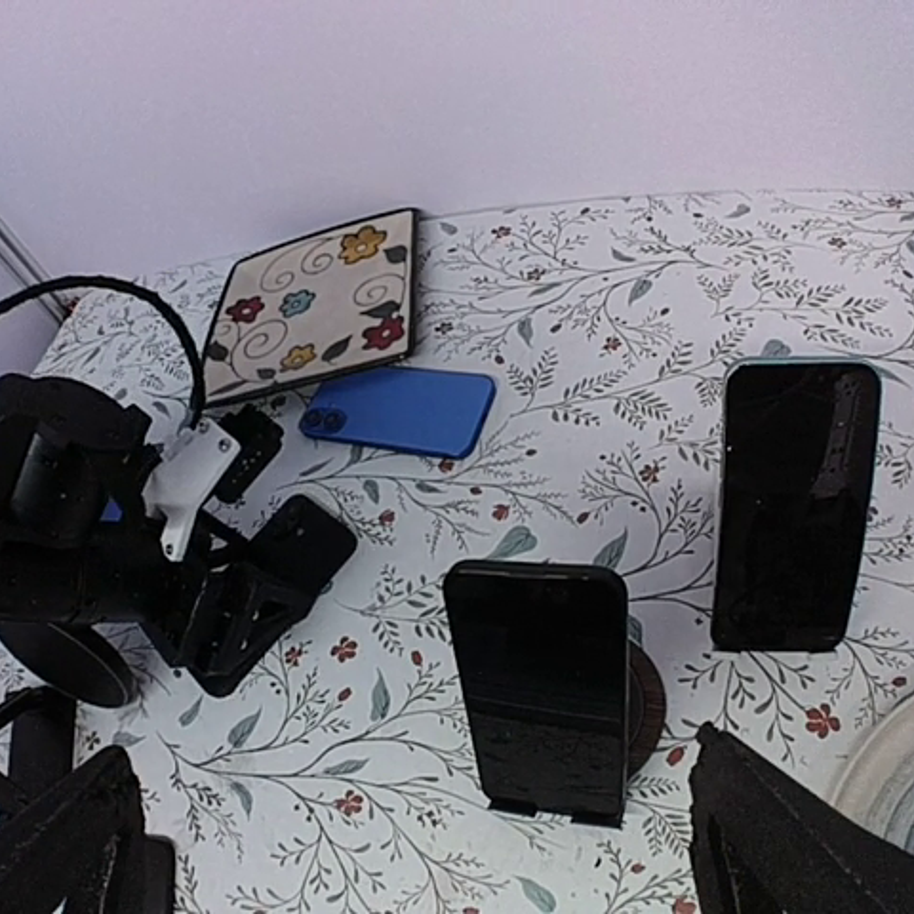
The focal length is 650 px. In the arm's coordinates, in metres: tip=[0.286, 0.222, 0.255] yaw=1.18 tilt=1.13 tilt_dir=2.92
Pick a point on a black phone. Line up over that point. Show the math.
Black phone: pixel (539, 629)
Where the gripper would land: (582, 840)
Error right in the picture ≈ 0.004 m
Error up in the picture ≈ 0.074 m
Picture right, in the arm's axes = (cos(yaw), sin(yaw)) = (cos(1.18), sin(1.18)) = (0.381, 0.925)
Picture up, in the arm's axes = (-sin(yaw), cos(yaw)) = (-0.925, 0.381)
Move = error right × picture right + error up × picture up = 0.004 × (0.381, 0.925) + 0.074 × (-0.925, 0.381) = (-0.067, 0.032) m
Goal = tip + move = (0.286, 0.222) + (-0.067, 0.032) = (0.219, 0.254) m
Distance to move = √((-0.067)² + 0.032²) = 0.074 m
Already lined up (within 0.02 m)? 0.074 ≥ 0.02, so no
